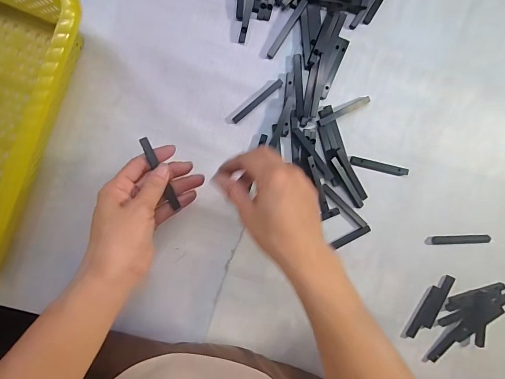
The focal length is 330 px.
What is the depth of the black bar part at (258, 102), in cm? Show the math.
Opposite edges: (232, 122), (282, 80)
Actual size ≈ 8.1 cm
Size in the image = √((282 − 232)² + (122 − 80)²) = 65 px
Depth = focal length × actual size ÷ size in the image = 330 × 8.1 ÷ 65 = 41.1 cm
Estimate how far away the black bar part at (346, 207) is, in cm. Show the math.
Opposite edges: (322, 185), (368, 230)
Actual size ≈ 8.3 cm
Size in the image = √((368 − 322)² + (230 − 185)²) = 64 px
Depth = focal length × actual size ÷ size in the image = 330 × 8.3 ÷ 64 = 42.8 cm
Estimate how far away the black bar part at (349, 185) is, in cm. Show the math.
Opposite edges: (333, 156), (361, 207)
Actual size ≈ 7.3 cm
Size in the image = √((361 − 333)² + (207 − 156)²) = 58 px
Depth = focal length × actual size ÷ size in the image = 330 × 7.3 ÷ 58 = 41.5 cm
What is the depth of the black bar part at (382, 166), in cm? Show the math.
Opposite edges: (349, 159), (408, 173)
Actual size ≈ 7.8 cm
Size in the image = √((408 − 349)² + (173 − 159)²) = 61 px
Depth = focal length × actual size ÷ size in the image = 330 × 7.8 ÷ 61 = 42.2 cm
